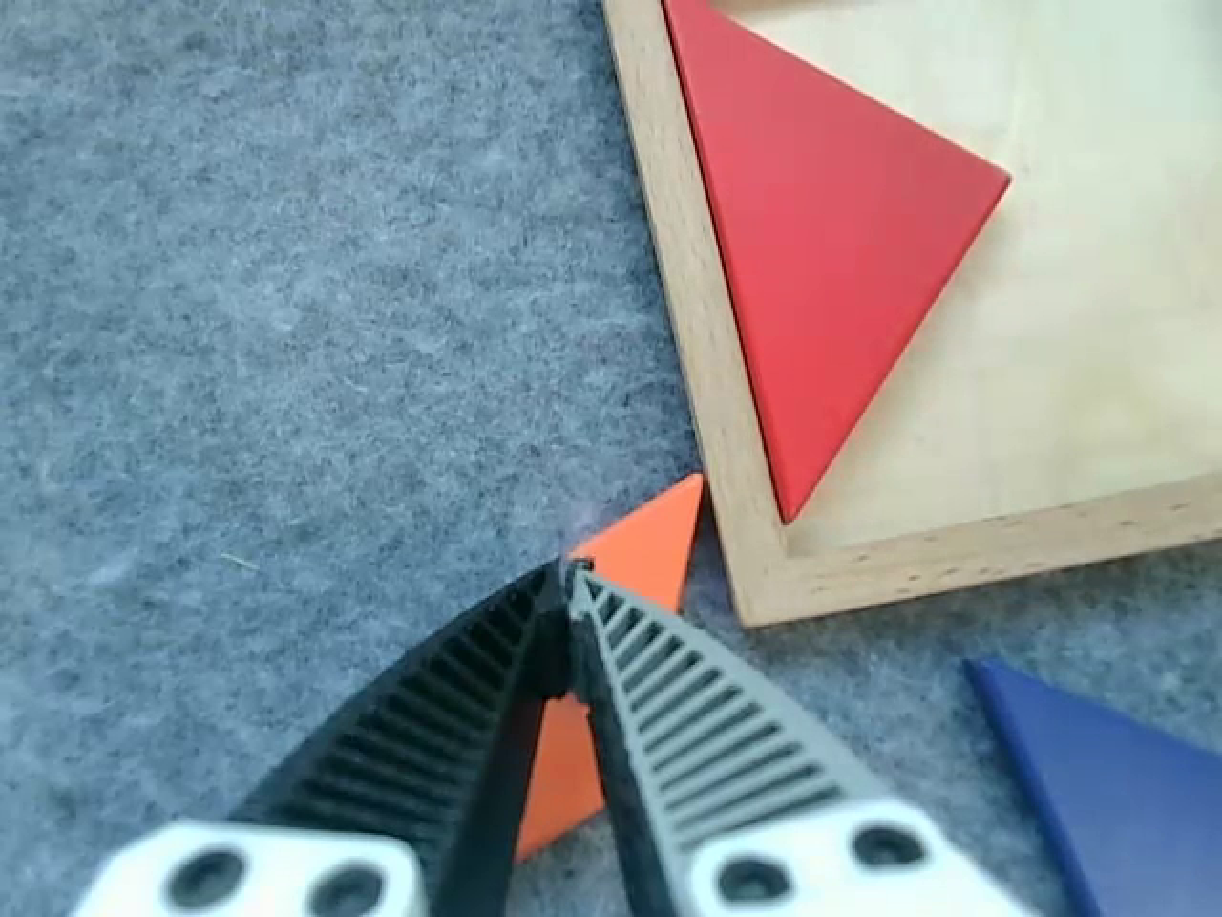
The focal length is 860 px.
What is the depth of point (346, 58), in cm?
16.3
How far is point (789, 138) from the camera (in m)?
0.143
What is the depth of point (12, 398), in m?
0.153
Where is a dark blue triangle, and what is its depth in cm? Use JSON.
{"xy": [1127, 797], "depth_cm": 12.5}
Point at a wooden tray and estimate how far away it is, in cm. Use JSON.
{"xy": [1041, 434], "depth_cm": 14.1}
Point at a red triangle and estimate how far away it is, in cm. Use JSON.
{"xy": [850, 211], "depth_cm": 14.0}
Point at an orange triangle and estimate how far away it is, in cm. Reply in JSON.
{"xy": [642, 553], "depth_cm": 13.4}
